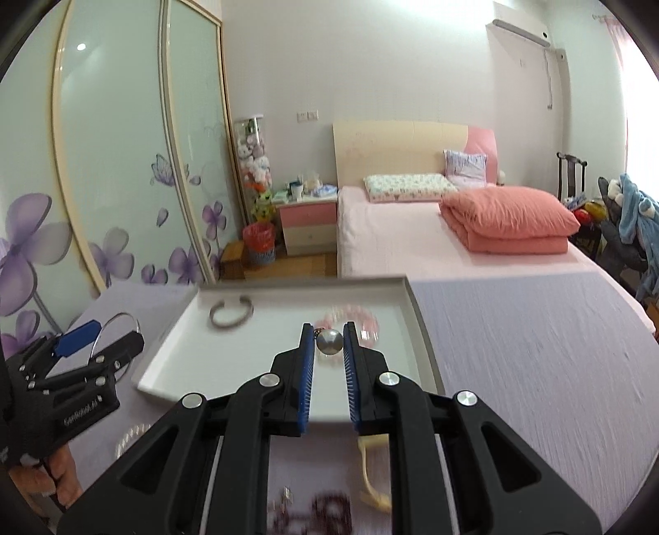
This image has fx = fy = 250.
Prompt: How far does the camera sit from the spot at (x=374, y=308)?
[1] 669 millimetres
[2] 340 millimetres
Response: [2] 340 millimetres

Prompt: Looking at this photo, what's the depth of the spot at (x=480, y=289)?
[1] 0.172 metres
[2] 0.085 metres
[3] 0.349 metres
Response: [3] 0.349 metres

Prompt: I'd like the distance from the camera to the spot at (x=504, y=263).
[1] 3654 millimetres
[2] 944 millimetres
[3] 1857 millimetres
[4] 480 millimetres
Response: [2] 944 millimetres

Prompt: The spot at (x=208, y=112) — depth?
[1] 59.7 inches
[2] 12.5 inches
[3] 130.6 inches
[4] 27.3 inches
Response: [1] 59.7 inches

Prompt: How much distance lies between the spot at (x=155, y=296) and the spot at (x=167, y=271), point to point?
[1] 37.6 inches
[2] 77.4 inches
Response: [1] 37.6 inches

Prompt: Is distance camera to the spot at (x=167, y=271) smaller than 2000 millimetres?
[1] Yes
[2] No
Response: [1] Yes

